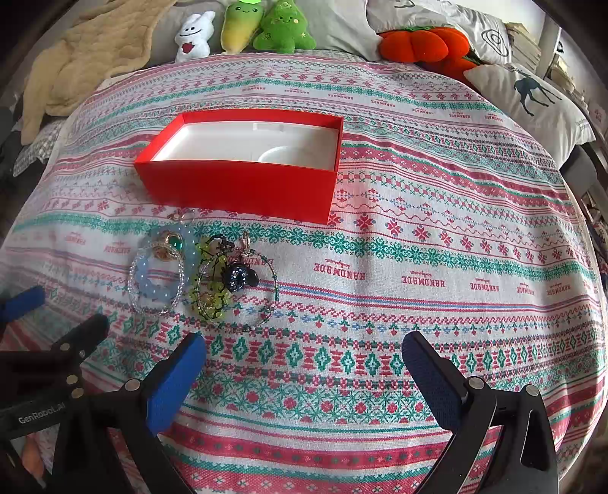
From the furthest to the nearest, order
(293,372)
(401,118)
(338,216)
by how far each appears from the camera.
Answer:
(401,118), (338,216), (293,372)

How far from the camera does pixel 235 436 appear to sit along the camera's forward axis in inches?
4.31

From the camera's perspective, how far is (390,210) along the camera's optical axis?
0.669 feet

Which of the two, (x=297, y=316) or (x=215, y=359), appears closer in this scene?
(x=215, y=359)

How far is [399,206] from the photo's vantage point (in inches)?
8.20

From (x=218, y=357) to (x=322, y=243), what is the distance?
11.4 centimetres

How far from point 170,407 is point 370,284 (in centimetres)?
15.2

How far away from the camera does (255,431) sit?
0.370 feet

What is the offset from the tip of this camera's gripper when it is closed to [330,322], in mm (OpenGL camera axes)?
(17, -3, -32)

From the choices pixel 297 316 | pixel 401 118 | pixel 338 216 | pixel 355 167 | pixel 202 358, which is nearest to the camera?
pixel 202 358

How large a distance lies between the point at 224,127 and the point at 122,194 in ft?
0.467

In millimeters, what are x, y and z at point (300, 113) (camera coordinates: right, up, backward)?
(-4, 147, -190)

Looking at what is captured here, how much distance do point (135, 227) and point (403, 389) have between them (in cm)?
26.7

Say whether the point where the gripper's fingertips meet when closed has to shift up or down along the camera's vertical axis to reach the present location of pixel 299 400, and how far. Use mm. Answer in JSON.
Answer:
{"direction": "down", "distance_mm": 43}

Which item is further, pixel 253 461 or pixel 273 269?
pixel 273 269

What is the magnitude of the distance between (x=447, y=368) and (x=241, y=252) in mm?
158

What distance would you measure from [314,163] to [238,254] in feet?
0.310

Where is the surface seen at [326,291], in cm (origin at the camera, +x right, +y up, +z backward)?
(1.6, -1.7, -16.9)

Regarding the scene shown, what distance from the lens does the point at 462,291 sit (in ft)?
0.557

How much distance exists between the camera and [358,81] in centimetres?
30.8

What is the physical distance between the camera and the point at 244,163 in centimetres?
14.8

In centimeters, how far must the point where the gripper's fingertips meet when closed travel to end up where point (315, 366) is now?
2.8

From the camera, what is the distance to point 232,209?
0.195 metres

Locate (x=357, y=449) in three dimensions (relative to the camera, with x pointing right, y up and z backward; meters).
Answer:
(0.033, -0.114, -0.111)

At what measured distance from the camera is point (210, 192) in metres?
0.179

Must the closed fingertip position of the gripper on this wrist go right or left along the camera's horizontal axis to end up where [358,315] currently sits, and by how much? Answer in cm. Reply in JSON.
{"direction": "right", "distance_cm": 3.8}

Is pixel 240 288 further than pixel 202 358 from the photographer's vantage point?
Yes
